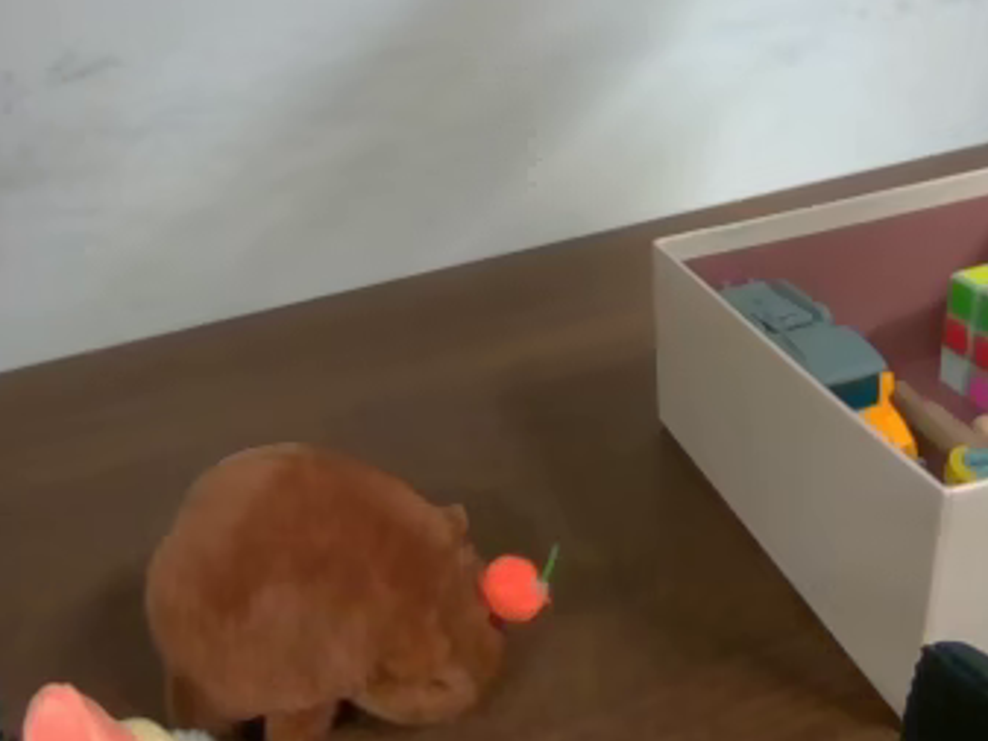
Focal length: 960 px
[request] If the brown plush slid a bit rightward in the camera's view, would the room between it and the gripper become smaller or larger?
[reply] Smaller.
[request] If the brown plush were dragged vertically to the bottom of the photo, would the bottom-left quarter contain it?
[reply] Yes.
